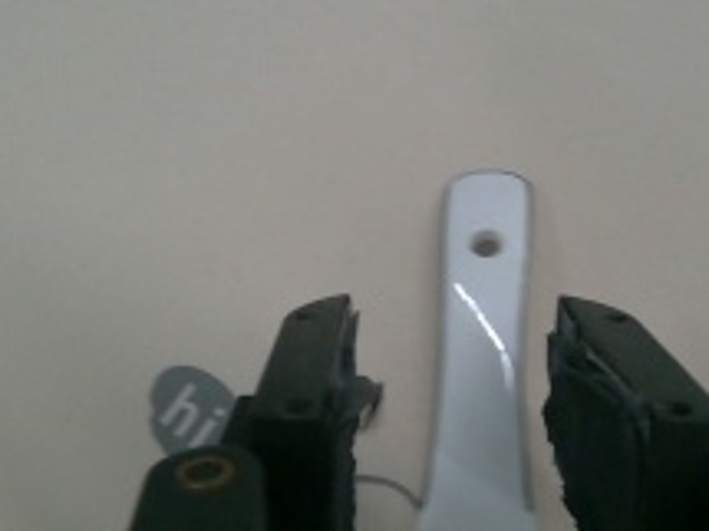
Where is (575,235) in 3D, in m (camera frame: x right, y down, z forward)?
(0.046, -0.006, 0.146)

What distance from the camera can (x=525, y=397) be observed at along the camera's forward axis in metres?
0.137

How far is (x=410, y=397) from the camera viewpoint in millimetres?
142

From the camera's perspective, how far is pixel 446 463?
0.135m

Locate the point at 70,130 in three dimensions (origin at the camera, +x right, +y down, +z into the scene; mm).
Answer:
(-71, -34, 188)

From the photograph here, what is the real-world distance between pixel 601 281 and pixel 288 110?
0.272ft

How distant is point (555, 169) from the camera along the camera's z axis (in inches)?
6.02

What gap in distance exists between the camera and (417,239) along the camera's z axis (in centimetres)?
15.5

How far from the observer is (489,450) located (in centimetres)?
13.4

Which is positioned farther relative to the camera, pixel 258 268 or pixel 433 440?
pixel 258 268

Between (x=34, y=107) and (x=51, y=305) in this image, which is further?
(x=34, y=107)

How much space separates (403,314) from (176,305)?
0.171 ft

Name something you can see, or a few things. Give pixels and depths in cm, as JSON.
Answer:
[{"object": "spoon", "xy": [483, 301], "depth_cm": 14.5}]

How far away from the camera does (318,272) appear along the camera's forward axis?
15.7cm

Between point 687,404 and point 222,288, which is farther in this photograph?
point 222,288

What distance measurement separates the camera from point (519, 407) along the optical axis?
0.136 m

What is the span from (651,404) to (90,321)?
0.131m

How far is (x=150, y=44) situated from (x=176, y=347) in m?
0.083
